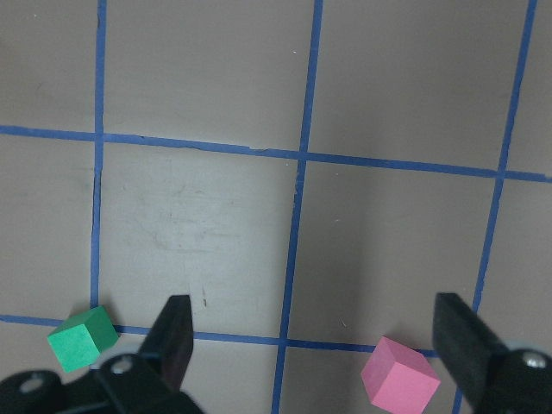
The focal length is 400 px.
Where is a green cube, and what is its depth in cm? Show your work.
Location: (82, 338)
Edge pixels: (72, 317), (94, 361)
Apparent size = sqrt((94 - 72)^2 + (361 - 317)^2) = 49 px
Actual size: about 5.9 cm
Depth = focal length * actual size / apparent size = 400 * 5.9 / 49 = 48.2 cm
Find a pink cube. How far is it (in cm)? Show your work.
Location: (399, 377)
Edge pixels: (366, 363), (432, 396)
Apparent size = sqrt((432 - 366)^2 + (396 - 363)^2) = 74 px
Actual size: about 8.4 cm
Depth = focal length * actual size / apparent size = 400 * 8.4 / 74 = 45.4 cm
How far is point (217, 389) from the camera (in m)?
0.518
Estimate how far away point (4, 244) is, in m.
0.478
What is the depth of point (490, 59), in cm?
46.0
